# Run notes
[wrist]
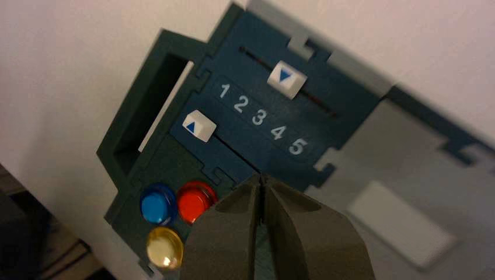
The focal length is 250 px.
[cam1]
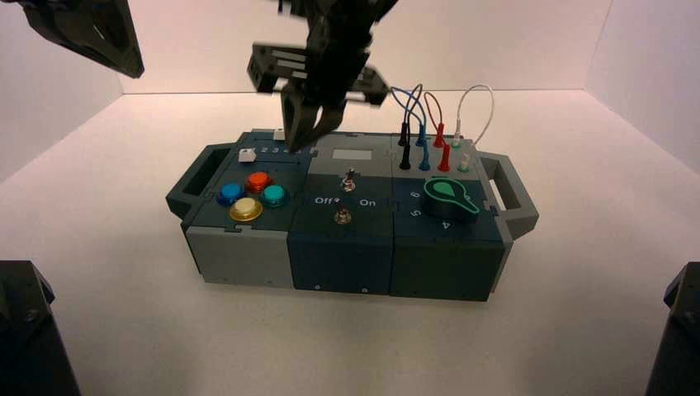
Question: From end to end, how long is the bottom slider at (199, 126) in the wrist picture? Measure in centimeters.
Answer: 2.0 cm

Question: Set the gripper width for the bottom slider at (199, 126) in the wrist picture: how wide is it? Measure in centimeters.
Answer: 1.4 cm

